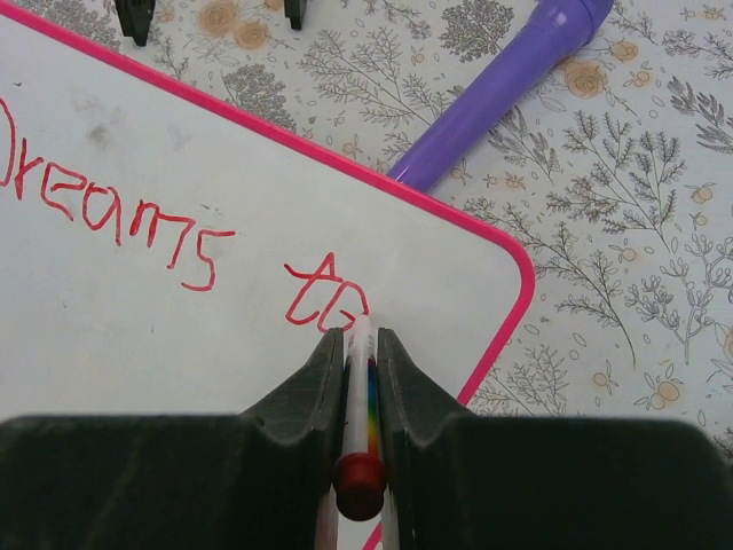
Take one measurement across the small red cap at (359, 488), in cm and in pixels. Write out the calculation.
Physical size ≈ 1.1 cm
Opposite edges: (359, 453), (359, 520)
Apparent size = 520 - 453 = 67 px
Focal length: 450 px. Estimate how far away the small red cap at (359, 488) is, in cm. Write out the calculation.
Depth = focal length × physical size / apparent size = 450 × 1.1 / 67 = 7.4 cm
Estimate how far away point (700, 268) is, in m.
0.303
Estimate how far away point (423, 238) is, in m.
0.195
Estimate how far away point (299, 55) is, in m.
0.385
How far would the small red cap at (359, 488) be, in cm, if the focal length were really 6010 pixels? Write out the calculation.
Depth = focal length × physical size / apparent size = 6010 × 1.1 / 67 = 98.7 cm
